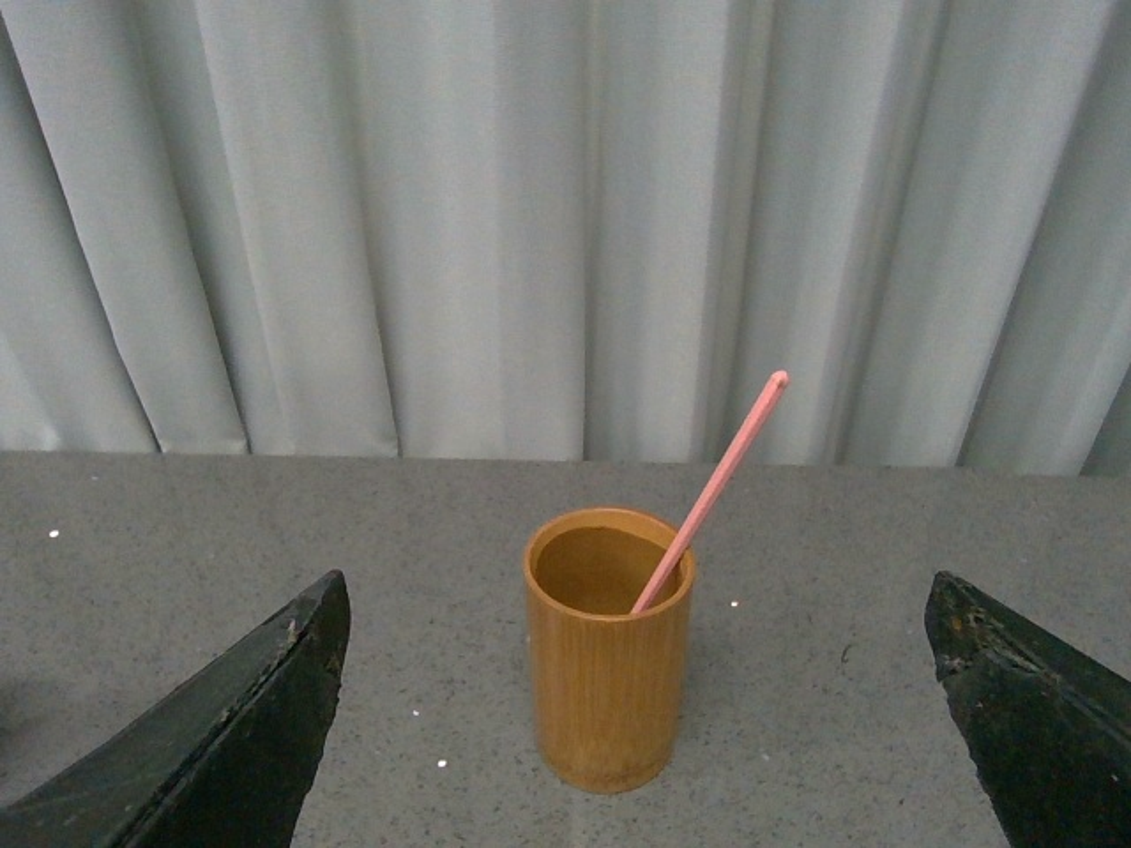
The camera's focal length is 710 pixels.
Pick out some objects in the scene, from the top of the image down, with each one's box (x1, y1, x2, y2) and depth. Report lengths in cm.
- gray curtain: [0, 0, 1131, 473], 53.1 cm
- pink straw: [631, 371, 790, 615], 29.1 cm
- orange cup: [525, 507, 696, 793], 32.6 cm

